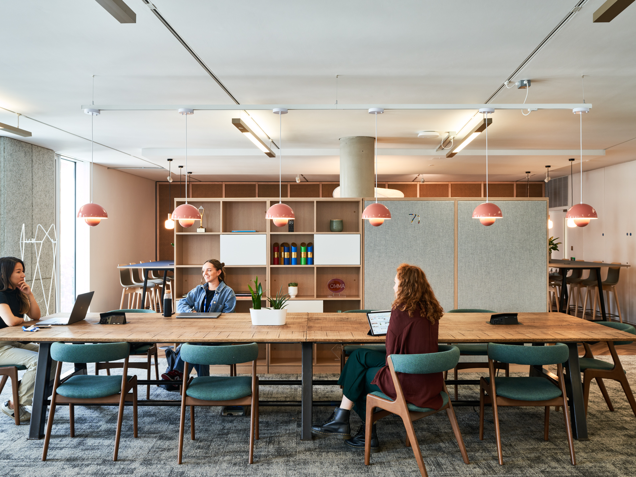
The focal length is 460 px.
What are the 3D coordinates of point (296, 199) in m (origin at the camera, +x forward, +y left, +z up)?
(6.16, 0.29, 0.53)

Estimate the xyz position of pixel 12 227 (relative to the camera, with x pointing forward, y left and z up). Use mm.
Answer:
(6541, 4362, 163)

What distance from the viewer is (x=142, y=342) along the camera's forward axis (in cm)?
335

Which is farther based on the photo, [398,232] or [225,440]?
[398,232]

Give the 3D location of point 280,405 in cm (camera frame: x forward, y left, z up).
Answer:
(375, 31, -138)

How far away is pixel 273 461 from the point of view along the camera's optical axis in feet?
10.4

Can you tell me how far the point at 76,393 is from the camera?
3.28 metres

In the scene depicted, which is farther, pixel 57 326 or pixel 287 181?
pixel 287 181

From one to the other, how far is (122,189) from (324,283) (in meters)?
6.24

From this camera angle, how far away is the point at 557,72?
3969mm

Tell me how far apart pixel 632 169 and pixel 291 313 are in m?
7.62

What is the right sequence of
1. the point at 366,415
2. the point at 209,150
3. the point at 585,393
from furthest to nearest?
1. the point at 209,150
2. the point at 585,393
3. the point at 366,415

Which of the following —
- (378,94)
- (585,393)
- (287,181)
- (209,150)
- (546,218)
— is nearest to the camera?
(585,393)

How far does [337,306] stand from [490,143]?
11.9 ft

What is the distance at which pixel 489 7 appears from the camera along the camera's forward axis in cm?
288

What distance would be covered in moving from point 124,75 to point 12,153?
11.9 ft

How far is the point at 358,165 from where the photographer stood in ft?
21.5

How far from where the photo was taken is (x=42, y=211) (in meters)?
7.25

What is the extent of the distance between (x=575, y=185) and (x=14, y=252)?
36.1 ft

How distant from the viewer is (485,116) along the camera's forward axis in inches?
194

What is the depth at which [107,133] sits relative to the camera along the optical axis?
21.4ft

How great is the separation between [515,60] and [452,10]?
1.09 metres
